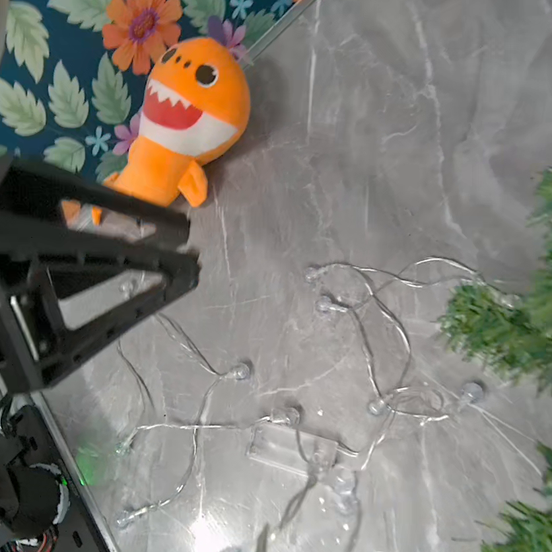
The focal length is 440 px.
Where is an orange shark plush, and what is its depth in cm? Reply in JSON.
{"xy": [196, 111], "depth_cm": 44.8}
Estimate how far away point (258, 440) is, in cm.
41.5
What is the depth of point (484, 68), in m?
0.461
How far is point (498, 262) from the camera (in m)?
0.398
